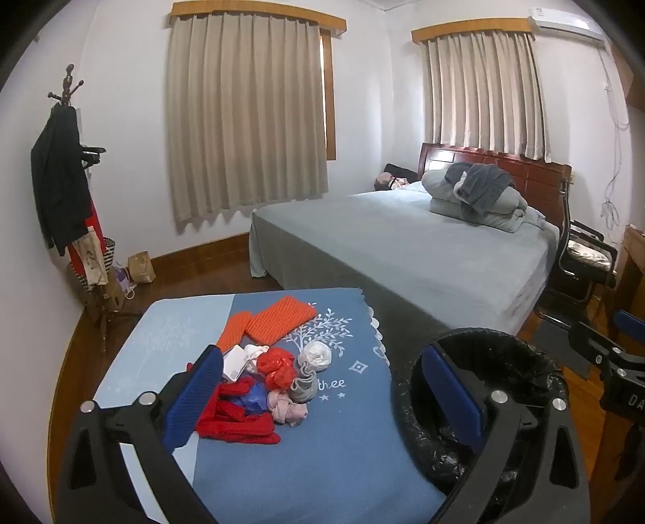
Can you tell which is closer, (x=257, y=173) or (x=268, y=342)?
(x=268, y=342)

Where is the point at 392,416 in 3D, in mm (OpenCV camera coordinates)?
(103, 209, 311)

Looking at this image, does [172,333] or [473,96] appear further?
[473,96]

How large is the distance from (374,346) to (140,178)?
7.124 feet

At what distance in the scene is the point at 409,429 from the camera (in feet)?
0.89

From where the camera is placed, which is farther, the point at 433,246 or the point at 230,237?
the point at 230,237

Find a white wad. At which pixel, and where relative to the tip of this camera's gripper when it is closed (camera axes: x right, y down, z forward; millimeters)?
[316, 354], offset (-9, 97, 264)

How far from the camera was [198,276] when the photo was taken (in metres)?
1.93

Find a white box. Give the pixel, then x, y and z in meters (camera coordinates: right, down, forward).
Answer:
(236, 362), at (-0.125, 0.128, 0.326)

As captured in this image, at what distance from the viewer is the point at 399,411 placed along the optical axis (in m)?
0.31

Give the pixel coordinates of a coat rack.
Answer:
[66, 86]

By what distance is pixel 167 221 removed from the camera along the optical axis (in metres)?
1.83

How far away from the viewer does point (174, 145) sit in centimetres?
157.7

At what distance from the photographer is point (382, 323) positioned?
83.5 centimetres

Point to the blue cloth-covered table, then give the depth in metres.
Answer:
[322, 443], 0.281 metres

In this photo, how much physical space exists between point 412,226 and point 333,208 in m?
0.59

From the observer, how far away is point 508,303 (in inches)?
24.64

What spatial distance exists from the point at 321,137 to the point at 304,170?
40.4 cm

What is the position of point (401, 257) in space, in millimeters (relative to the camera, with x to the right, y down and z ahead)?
(304, -64, 910)

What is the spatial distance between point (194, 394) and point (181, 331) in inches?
19.71

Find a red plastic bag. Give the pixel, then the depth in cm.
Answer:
(276, 364), 32.6 cm

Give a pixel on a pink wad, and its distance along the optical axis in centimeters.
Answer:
(287,409), 30.4 centimeters

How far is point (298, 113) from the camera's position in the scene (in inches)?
79.28
